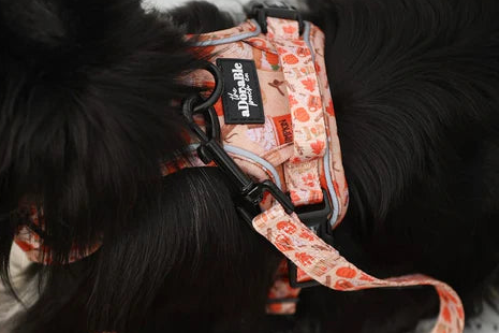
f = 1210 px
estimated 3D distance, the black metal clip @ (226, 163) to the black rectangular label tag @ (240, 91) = 0.040 meters.
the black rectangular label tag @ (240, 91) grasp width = 0.019 meters.
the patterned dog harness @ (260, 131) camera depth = 0.605 meters.
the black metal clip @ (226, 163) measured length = 0.075 meters.
